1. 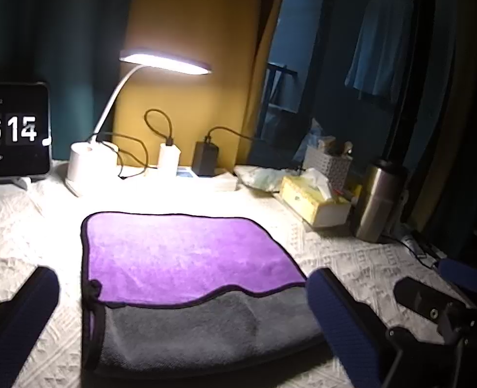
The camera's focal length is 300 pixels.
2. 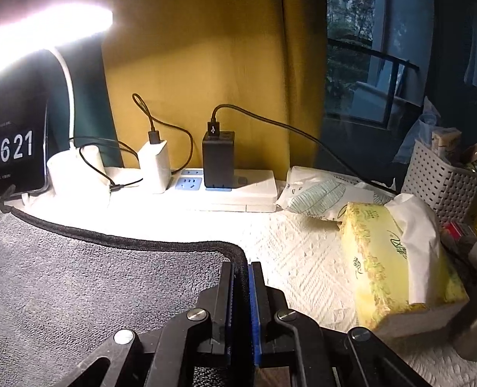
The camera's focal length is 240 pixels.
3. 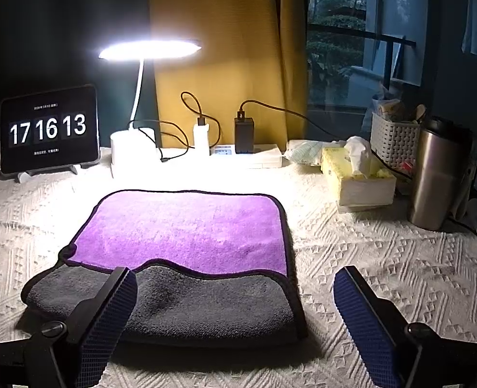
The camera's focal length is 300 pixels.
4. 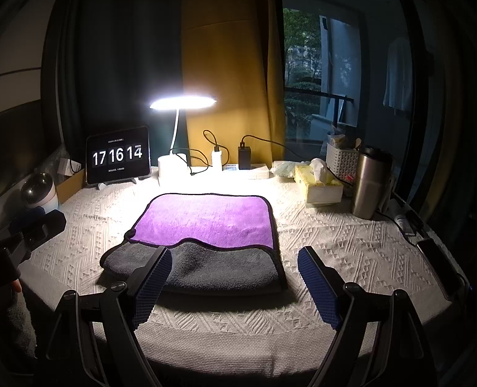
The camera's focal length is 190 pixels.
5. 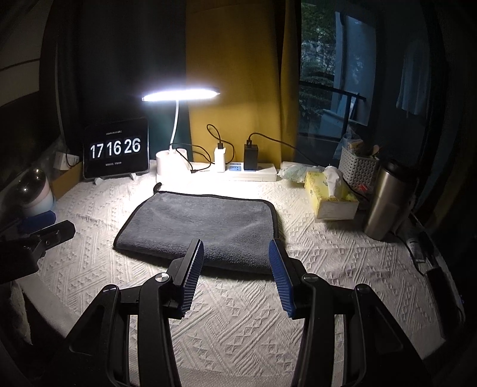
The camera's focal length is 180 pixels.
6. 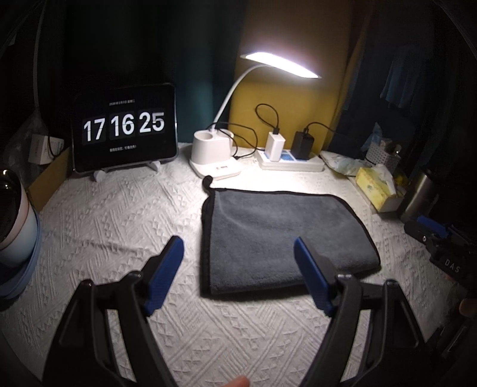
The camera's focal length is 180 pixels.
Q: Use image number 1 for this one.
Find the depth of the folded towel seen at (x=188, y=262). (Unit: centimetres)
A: ~38.4 centimetres
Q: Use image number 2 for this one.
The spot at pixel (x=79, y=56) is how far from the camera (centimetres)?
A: ~26.8 centimetres
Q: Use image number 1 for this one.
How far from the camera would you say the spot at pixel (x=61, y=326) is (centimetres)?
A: ~22.6 centimetres
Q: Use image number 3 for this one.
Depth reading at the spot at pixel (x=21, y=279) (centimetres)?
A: ~29.4 centimetres
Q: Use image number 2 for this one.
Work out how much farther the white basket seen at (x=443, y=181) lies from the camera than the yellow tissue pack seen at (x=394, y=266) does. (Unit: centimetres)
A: ~7.3 centimetres
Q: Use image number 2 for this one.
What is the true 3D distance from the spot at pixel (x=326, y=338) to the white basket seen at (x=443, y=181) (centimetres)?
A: ~27.5 centimetres
